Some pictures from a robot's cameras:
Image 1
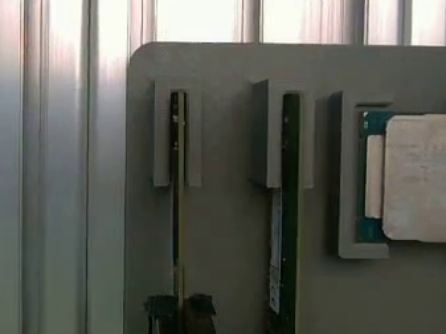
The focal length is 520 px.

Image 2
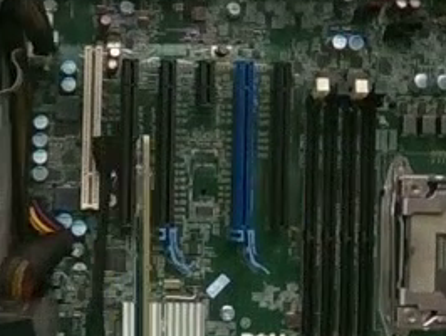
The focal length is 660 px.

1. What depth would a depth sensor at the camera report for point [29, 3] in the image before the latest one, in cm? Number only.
18.7
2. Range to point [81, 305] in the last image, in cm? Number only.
35.1
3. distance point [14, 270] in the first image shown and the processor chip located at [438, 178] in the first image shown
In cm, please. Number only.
15.5
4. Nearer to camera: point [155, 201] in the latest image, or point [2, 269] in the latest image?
point [2, 269] in the latest image
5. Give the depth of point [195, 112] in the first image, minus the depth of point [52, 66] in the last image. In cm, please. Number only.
-18.4
